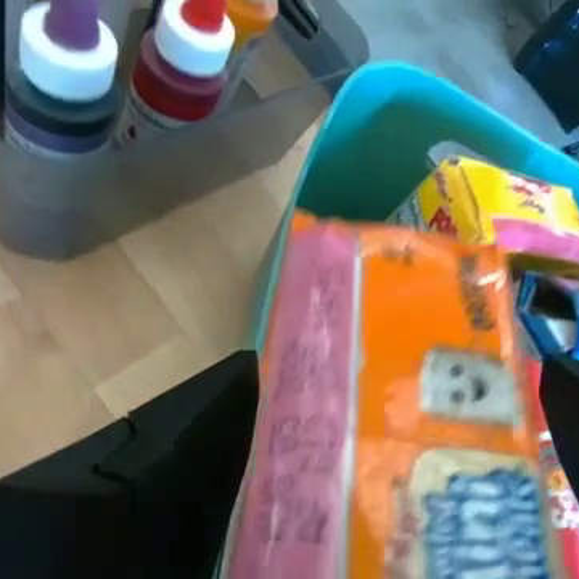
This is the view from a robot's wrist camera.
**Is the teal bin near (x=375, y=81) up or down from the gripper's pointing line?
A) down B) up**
B

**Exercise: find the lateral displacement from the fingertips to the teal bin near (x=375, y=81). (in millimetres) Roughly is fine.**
3 mm left.

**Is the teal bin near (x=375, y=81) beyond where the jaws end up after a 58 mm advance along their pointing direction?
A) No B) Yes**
B

